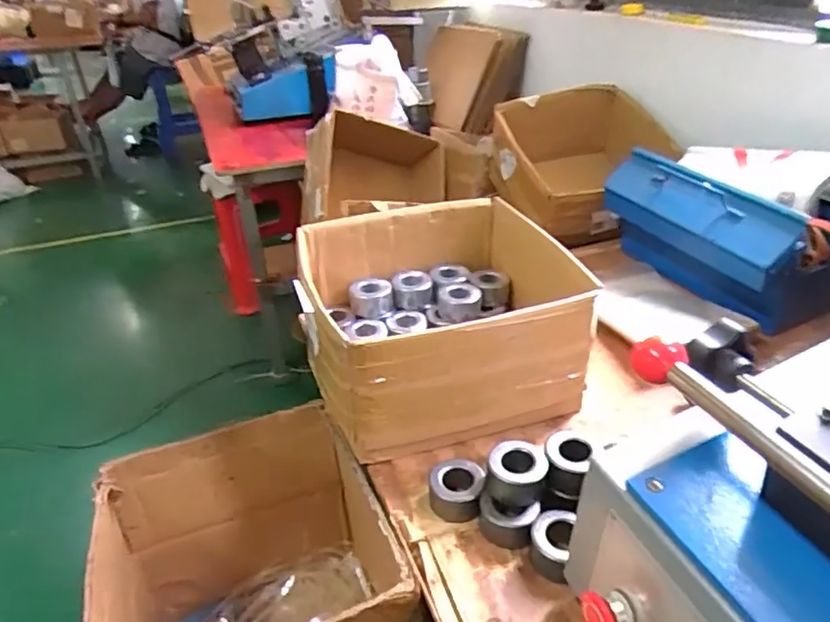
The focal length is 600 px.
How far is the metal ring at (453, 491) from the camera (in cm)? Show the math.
Opposite edges: (456, 459), (456, 523)
True size ≈ 7.1 cm
Size in pixels = 523 - 459 = 64 px
Depth = focal length × true size / size in pixels = 600 × 7.1 / 64 = 66.6 cm
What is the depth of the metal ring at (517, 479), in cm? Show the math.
Opposite edges: (516, 440), (516, 510)
True size ≈ 7.4 cm
Size in pixels = 510 - 440 = 70 px
Depth = focal length × true size / size in pixels = 600 × 7.4 / 70 = 63.4 cm
